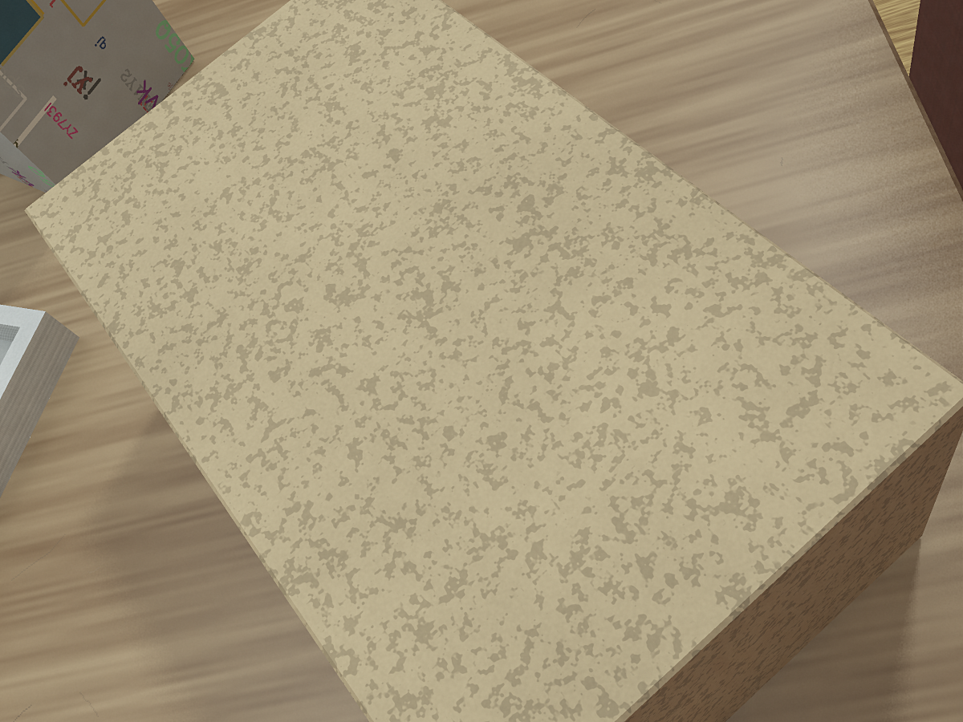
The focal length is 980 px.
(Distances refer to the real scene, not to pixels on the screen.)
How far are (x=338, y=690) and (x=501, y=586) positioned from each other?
99 mm

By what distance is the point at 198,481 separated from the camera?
0.917ft

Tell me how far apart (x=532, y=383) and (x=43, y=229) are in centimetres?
12.9

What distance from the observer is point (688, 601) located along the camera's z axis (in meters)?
0.15

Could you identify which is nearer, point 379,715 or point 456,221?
point 379,715

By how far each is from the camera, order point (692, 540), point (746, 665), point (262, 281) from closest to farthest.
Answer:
1. point (692, 540)
2. point (746, 665)
3. point (262, 281)

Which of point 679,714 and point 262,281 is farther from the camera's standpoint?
point 262,281

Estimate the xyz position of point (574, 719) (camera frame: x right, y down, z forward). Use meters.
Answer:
(0.014, 0.054, 0.148)

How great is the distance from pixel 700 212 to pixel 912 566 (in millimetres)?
98

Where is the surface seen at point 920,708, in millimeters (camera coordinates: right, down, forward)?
(92, 73, 205)

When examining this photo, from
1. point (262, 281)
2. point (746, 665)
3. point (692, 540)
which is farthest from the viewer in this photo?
point (262, 281)

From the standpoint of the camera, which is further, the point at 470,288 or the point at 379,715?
the point at 470,288

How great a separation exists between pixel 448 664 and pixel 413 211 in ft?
0.30

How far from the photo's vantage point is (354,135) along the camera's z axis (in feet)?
0.71

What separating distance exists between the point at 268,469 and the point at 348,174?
68mm

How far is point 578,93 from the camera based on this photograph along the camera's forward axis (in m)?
0.31

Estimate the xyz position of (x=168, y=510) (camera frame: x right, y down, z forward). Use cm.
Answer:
(-8.9, 4.3, 27.8)

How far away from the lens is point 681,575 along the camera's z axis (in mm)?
153

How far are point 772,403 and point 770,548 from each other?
0.081 feet

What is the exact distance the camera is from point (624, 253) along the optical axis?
18.3 centimetres

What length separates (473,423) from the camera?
17.5 centimetres

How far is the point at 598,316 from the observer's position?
178 millimetres

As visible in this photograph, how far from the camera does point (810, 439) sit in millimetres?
158
